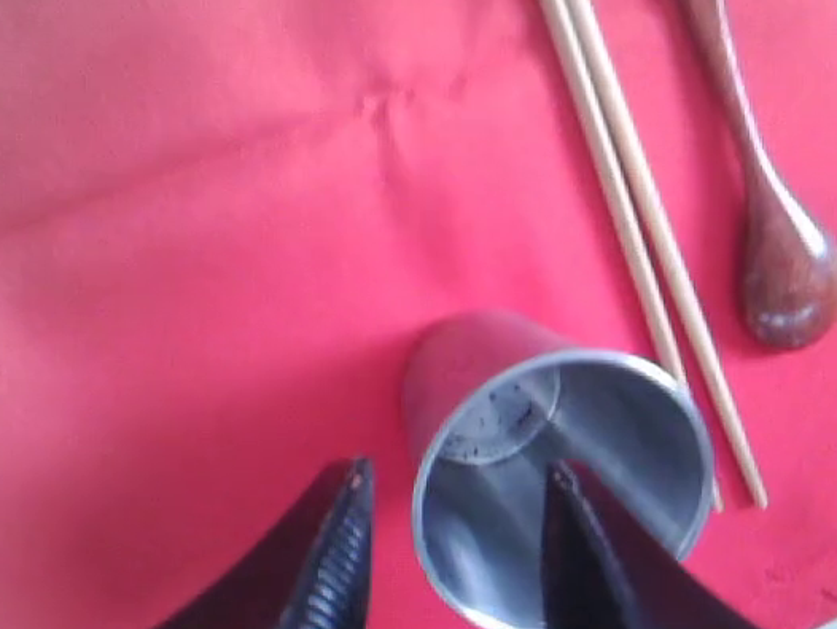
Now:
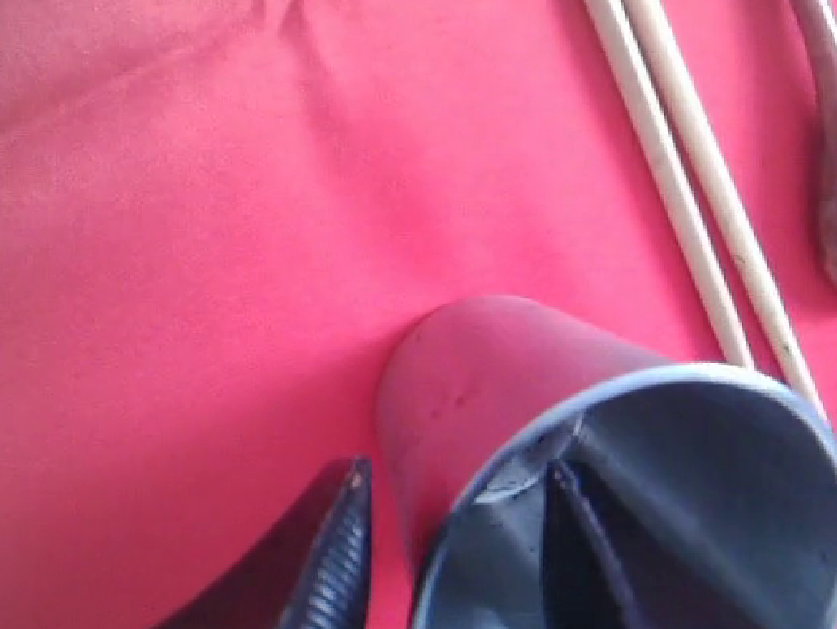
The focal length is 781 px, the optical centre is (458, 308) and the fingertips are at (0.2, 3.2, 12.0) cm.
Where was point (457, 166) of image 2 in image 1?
[480, 220]
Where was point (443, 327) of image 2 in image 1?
[456, 325]
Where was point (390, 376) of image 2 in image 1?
[415, 359]
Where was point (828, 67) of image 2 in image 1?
[753, 177]
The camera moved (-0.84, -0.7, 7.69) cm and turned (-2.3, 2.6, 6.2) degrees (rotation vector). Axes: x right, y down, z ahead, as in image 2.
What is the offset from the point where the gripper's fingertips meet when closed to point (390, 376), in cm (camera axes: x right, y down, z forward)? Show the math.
Match in image 1: (415, 359)
Lens distortion: small
With the camera's turn undone = (415, 359) rotated by (2.3, -2.6, -6.2) degrees = (384, 334)
Parallax in y = 334 - 376 = -42 px
Pixels from centre = 334 - 308 = 26 px
Depth = (focal length · move down - pixels from centre · move ahead) / parallax = (781 · (-0.7) - 26 · 7.69) / (-42) = (-546.7 - 199.94) / (-42) = -746.64 / (-42) = 17.8 cm
Right of the camera = (x - centre x) · depth / focal length = (390 - 458) · 17.8 / 781 = -1.5 cm
Down from the camera = (y - centre y) · depth / focal length = (376 - 308) · 17.8 / 781 = 1.5 cm
From the fingertips = (right, down, depth) - fingertips = (-1.5, 1.5, 17.8) - (0.2, 3.2, 12.0) = (-1.7, -1.7, 5.8) cm
Between the fingers? no
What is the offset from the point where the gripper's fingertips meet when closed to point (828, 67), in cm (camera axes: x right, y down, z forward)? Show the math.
Match in image 1: (753, 177)
Lens distortion: small
With the camera's turn undone = (753, 177) rotated by (2.3, -2.6, -6.2) degrees = (698, 118)
Parallax in x = 698 - 828 = -130 px
Pixels from centre = 698 - 458 = 240 px
Depth = (focal length · move right - pixels from centre · move ahead) / parallax = (781 · (-0.84) - 240 · 7.69) / (-130) = (-656.04 - 1845.6) / (-130) = -2501.64 / (-130) = 19.2 cm
Right of the camera ≈ 9.0 cm
Down from the camera ≈ -5.9 cm
From the fingertips = (right, down, depth) - fingertips = (9.0, -5.9, 19.2) - (0.2, 3.2, 12.0) = (8.8, -9.1, 7.2) cm
Between the fingers? no
